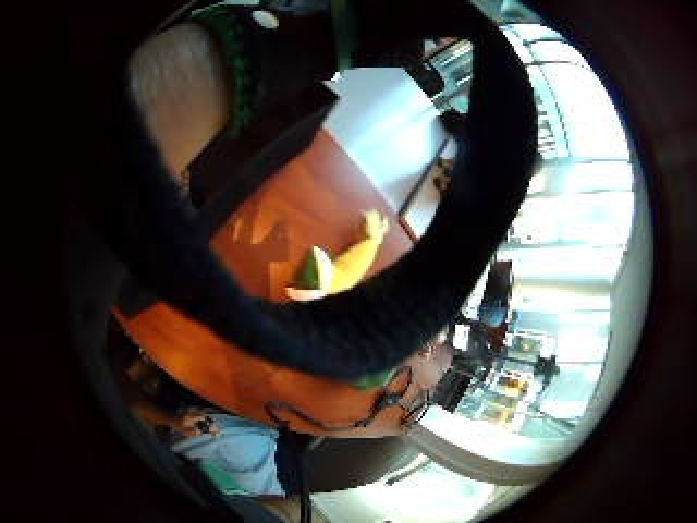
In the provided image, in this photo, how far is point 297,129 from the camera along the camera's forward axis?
0.563 ft

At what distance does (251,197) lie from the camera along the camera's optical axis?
250 millimetres

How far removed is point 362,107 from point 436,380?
106.7cm

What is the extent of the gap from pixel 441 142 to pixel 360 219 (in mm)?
617

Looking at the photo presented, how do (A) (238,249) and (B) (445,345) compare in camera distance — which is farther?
(B) (445,345)

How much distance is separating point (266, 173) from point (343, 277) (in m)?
0.22

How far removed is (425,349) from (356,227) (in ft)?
1.28

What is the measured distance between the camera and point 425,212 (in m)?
0.47

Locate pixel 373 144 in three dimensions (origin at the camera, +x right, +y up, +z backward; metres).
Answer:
(0.054, 0.294, -0.400)

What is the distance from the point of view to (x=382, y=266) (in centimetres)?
39.4

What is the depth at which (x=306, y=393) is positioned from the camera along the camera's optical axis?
28.3 centimetres

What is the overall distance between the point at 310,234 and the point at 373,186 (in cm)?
20.1

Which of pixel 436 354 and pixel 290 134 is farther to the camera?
pixel 436 354

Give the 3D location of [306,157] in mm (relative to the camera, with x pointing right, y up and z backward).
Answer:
(-97, 192, -299)

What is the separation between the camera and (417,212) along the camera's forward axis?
446 millimetres

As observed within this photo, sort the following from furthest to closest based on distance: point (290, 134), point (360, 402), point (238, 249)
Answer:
point (360, 402)
point (238, 249)
point (290, 134)

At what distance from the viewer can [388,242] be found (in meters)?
0.41

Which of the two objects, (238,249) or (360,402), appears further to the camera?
(360,402)

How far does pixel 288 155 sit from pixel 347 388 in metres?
0.52

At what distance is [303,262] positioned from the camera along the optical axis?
29.3cm

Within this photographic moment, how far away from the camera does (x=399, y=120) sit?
1.523 feet

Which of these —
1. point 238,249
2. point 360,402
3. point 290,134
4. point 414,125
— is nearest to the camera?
point 290,134

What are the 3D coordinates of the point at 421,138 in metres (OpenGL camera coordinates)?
(0.259, 0.436, -0.521)
